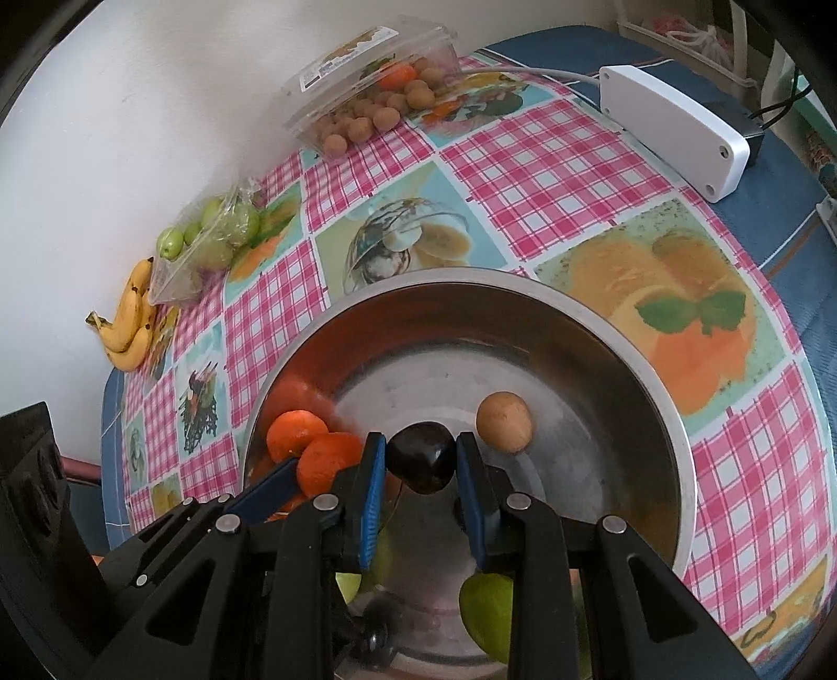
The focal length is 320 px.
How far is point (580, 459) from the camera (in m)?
0.126
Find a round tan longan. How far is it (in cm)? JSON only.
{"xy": [361, 131], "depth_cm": 25.3}
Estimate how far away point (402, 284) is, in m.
0.154
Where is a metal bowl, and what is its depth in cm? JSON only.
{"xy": [419, 346], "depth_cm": 17.4}
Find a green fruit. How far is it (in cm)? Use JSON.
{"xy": [170, 241], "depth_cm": 30.9}
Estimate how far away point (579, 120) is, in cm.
17.0
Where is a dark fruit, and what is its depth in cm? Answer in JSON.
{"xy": [422, 452], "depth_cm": 11.5}
